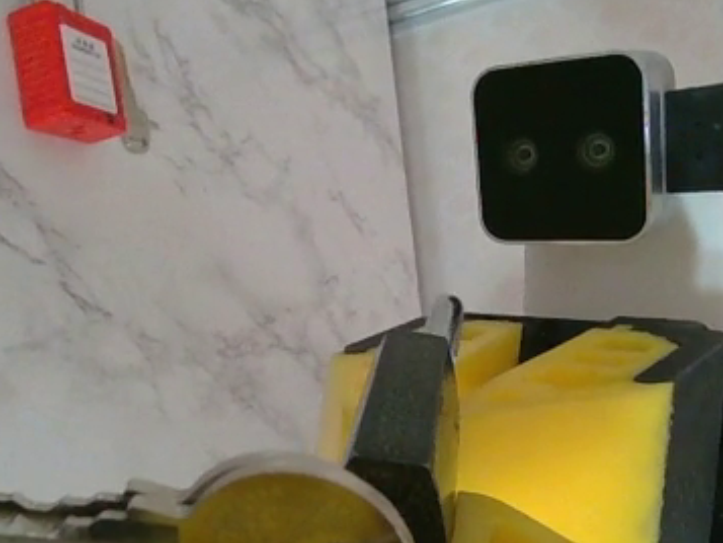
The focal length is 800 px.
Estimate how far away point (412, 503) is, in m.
0.073
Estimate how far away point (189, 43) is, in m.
0.430
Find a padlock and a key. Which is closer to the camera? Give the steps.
Padlock: pixel (65, 69), depth ≈ 29.5 cm
Key: pixel (227, 541), depth ≈ 5.8 cm
Comparison: 5.8 < 29.5
Closer to the camera: key
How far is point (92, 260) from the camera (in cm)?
32.0
